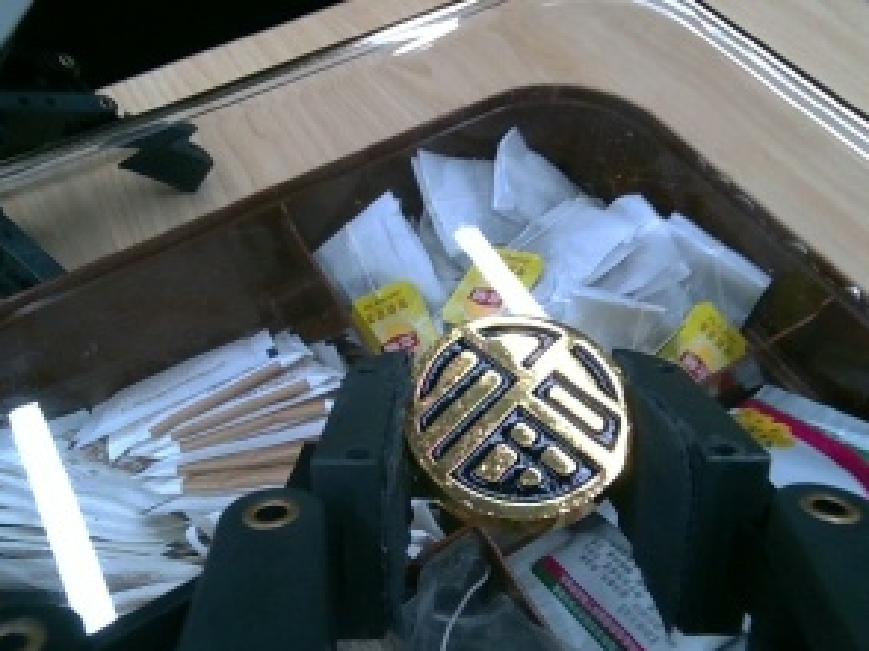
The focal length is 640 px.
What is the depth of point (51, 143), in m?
0.246
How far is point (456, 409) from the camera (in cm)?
9.4
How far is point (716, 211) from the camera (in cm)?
21.1
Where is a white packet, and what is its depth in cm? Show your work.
Position in the image: (370, 258)
Edge pixels: (342, 292), (421, 246)
Span in pixels = √((421 - 342)² + (292 - 246)²) = 91 px
True span ≈ 3.2 cm
Depth = focal length · true span / span in pixels = 640 · 3.2 / 91 = 22.5 cm
